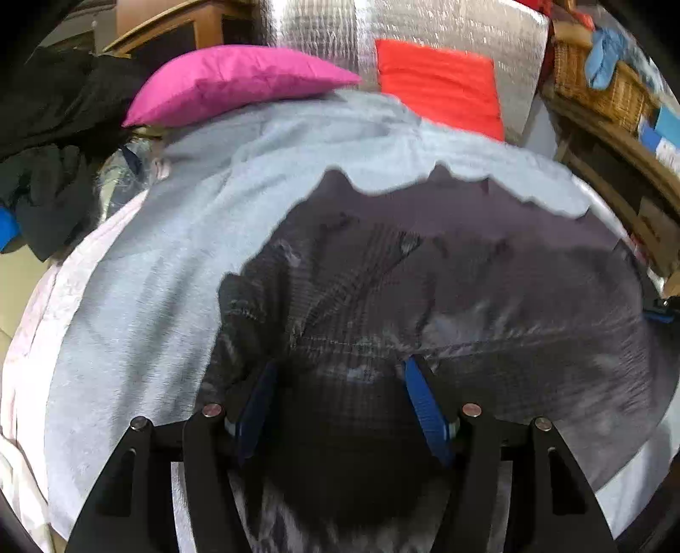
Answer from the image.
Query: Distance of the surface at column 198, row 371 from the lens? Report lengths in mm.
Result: 161 mm
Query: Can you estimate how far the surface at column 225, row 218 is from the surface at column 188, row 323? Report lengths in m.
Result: 0.141 m
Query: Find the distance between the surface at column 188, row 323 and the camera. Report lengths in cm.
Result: 18.7 cm
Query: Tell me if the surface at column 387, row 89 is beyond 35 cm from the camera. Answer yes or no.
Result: yes
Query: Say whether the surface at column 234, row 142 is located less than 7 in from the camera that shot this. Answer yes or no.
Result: no
